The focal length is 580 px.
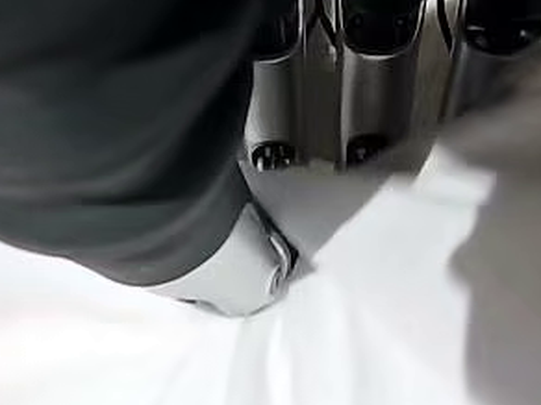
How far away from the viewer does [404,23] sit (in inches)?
5.20

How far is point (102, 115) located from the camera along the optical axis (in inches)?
3.56

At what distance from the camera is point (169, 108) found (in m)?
0.097

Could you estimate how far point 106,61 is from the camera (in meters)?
0.084

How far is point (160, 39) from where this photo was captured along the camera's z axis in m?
0.087

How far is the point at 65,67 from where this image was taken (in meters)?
0.081

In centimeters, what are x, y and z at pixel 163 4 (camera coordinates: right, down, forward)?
(-1.4, -2.5, 8.4)

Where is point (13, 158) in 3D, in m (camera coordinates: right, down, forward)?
(-0.039, -0.006, 0.093)

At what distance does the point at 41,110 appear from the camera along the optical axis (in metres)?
0.086

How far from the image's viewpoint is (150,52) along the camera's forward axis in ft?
0.286

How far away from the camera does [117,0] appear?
0.255ft
